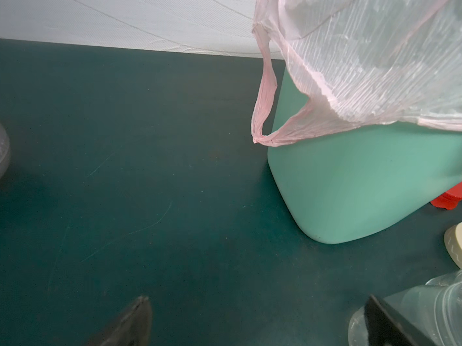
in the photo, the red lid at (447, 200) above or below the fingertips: above
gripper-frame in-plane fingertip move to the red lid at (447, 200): right: 0.309 meters, down: 0.088 meters
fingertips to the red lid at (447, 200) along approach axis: 0.244 meters
